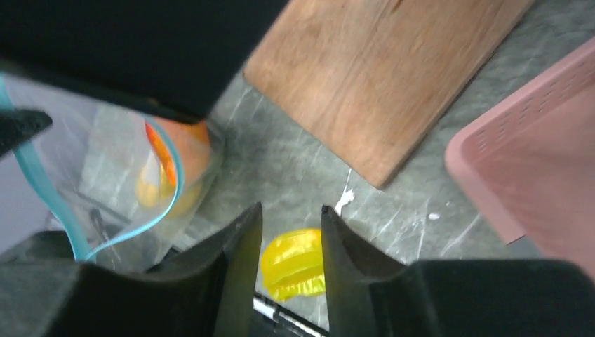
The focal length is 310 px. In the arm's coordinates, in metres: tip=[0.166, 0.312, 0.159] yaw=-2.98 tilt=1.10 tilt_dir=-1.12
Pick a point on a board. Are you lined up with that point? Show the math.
Board: pixel (364, 64)
Spot straight below the gripper: (380, 209)
Gap right in the image ≈ -0.006 m
Gap up in the image ≈ 0.137 m
Image right, in the arm's axes = (cos(yaw), sin(yaw)) = (cos(-2.98), sin(-2.98)) = (-0.987, -0.161)
Image up, in the arm's axes = (-sin(yaw), cos(yaw)) = (0.161, -0.987)
Move = gap right × image right + gap up × image up = -0.006 × (-0.987, -0.161) + 0.137 × (0.161, -0.987) = (0.028, -0.134) m
Target = tip + move = (0.166, 0.312) + (0.028, -0.134) = (0.194, 0.178) m
Length of the move = √(0.028² + (-0.134)²) = 0.137 m
Lined up (within 0.02 m)? 0.137 ≥ 0.02, so no
